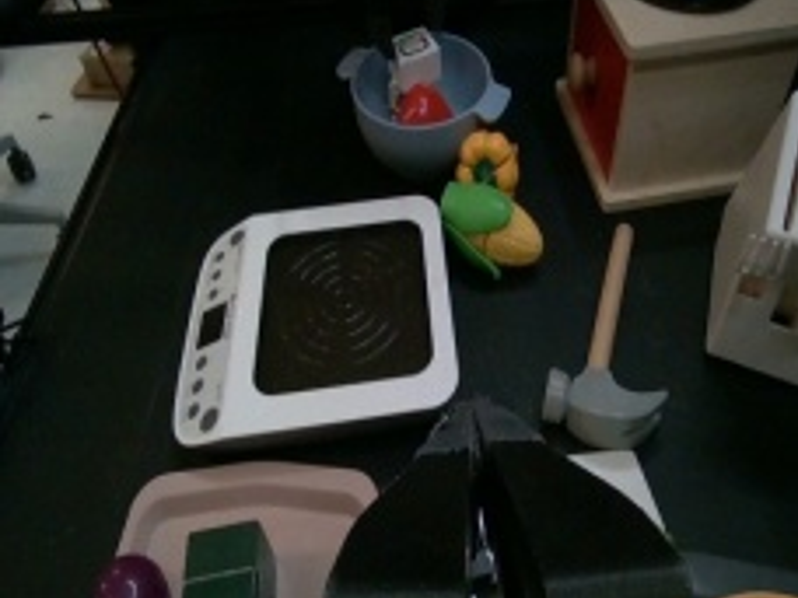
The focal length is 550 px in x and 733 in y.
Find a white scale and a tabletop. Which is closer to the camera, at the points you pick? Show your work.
White scale: pixel (327, 312), depth ≈ 36.9 cm
Tabletop: pixel (211, 166), depth ≈ 50.3 cm
Comparison: 36.9 < 50.3
Closer: white scale
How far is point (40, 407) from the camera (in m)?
0.372
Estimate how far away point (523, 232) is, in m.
0.399
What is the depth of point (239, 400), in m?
0.333
